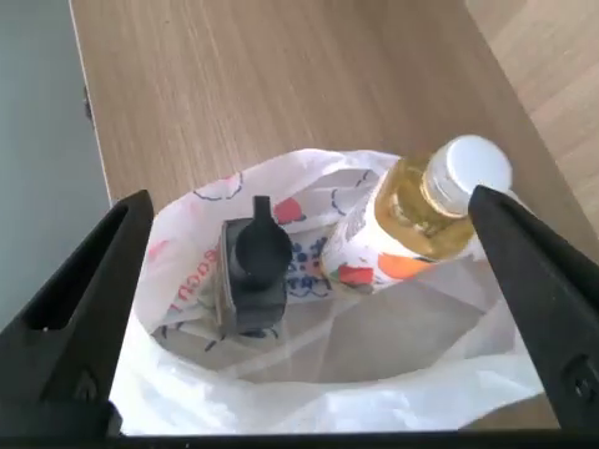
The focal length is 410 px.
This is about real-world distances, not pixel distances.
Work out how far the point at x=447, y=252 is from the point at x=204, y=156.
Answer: 22.1 cm
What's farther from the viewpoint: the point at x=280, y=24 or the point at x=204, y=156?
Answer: the point at x=280, y=24
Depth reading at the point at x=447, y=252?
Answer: 24.3 cm
